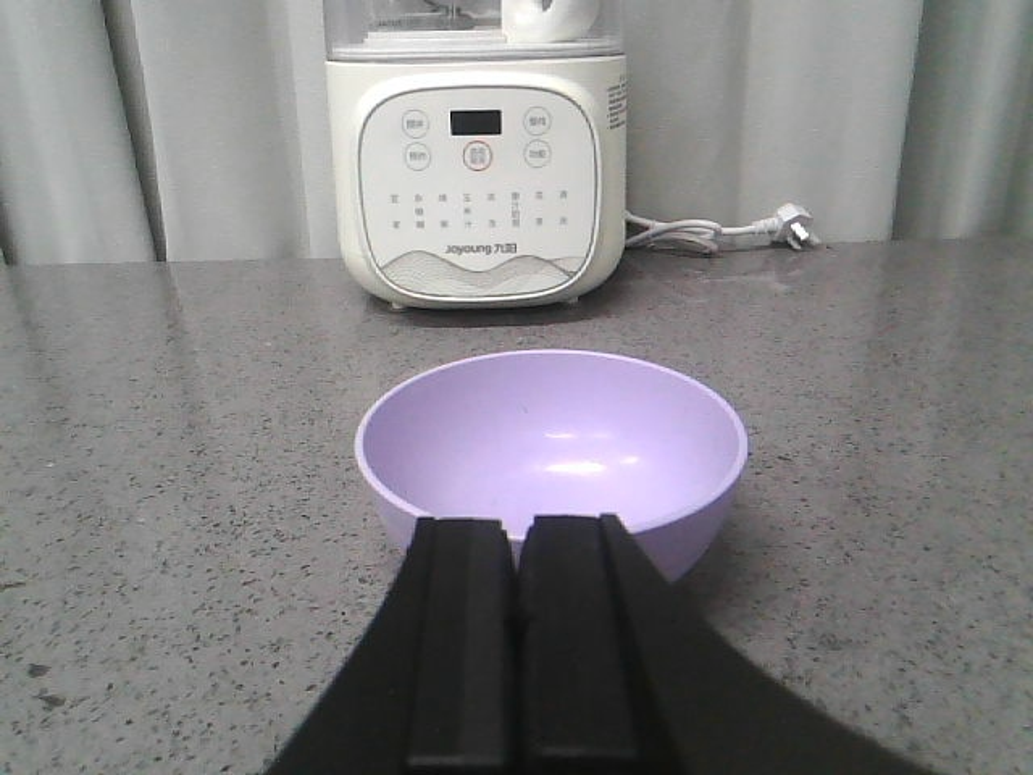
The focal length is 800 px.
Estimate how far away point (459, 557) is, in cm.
9.9
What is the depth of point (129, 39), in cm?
64.5
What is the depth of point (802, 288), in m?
0.589
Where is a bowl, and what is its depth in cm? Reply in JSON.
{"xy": [510, 436], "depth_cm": 33.1}
